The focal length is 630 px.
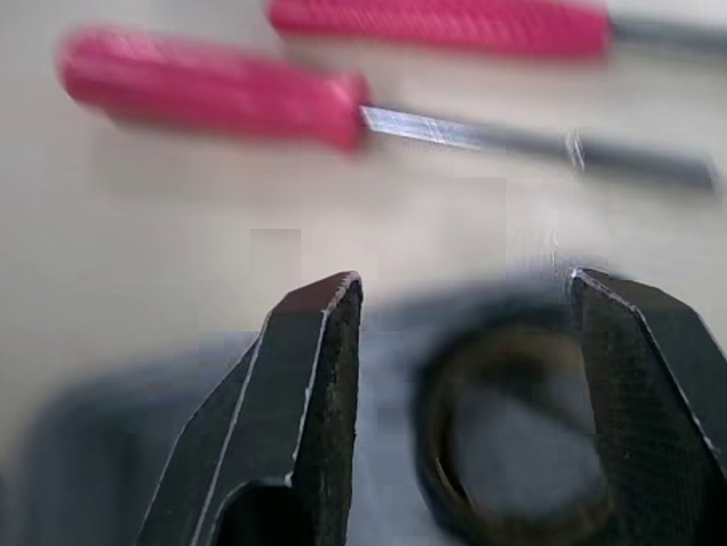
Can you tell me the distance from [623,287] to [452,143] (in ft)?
0.26

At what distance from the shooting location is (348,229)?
0.15 metres

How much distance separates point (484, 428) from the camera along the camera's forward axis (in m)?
0.12

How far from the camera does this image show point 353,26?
17.9 cm

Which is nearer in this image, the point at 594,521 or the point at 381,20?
the point at 594,521

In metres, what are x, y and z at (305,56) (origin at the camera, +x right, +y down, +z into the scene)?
(-0.017, -0.064, 0.184)

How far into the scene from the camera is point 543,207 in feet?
0.48

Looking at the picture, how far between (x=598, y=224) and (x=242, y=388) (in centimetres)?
10.4

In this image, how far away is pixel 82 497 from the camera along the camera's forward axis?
4.62 inches

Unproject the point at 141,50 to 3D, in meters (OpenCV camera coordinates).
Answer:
(-0.061, -0.061, 0.174)

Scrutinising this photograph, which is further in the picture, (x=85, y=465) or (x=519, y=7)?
(x=519, y=7)

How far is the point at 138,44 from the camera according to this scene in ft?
0.57

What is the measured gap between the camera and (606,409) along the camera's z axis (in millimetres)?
100

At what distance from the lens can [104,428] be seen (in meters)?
0.12

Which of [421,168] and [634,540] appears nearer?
[634,540]

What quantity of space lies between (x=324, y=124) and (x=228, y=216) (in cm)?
3.4

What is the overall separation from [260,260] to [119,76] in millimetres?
68

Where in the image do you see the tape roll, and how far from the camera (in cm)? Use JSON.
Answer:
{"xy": [516, 434], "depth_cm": 11.4}
